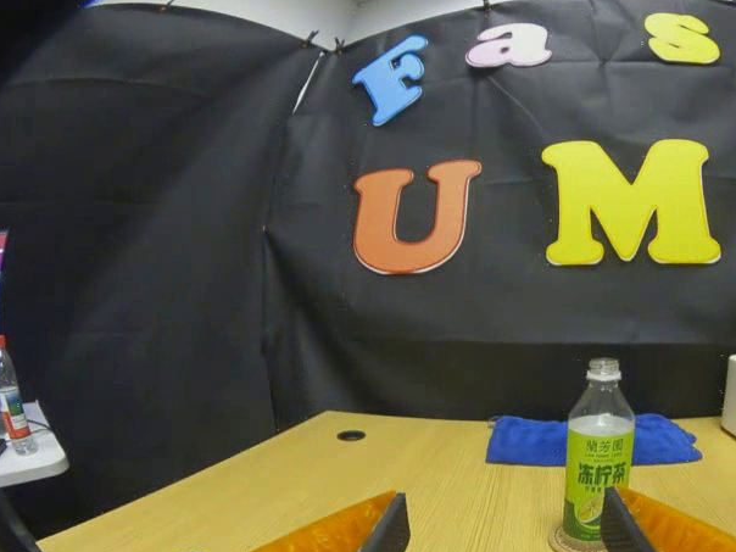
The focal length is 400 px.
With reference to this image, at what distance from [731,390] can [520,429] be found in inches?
14.48

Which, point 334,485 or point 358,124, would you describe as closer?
point 334,485

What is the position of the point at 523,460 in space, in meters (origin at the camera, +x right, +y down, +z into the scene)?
(0.195, 0.281, 0.429)

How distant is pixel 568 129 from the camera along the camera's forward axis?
0.652 meters

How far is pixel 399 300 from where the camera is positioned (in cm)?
75.3

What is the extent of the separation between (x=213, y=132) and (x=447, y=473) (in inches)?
37.49

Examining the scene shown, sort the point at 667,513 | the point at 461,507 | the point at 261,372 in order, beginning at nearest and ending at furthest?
the point at 667,513
the point at 461,507
the point at 261,372

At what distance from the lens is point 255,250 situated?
2.941 ft

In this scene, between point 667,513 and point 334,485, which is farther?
point 334,485

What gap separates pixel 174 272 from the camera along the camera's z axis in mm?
732

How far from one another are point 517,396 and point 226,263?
2.248 feet

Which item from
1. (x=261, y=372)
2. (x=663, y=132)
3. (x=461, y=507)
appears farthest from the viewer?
(x=261, y=372)

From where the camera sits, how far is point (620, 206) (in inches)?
22.71

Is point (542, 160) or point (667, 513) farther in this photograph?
point (542, 160)

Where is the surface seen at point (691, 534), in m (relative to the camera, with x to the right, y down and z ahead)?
(0.091, 0.089, 0.059)

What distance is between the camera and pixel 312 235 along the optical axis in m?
0.894

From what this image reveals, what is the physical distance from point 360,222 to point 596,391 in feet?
2.193

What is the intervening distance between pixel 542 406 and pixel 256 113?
1.066 meters

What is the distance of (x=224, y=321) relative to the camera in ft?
2.632

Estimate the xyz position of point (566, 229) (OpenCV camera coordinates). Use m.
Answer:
(0.345, -0.105, 0.622)

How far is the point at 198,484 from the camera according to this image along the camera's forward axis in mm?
421

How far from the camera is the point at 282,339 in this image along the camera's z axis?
2.810 ft

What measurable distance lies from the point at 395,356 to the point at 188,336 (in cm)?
43.5
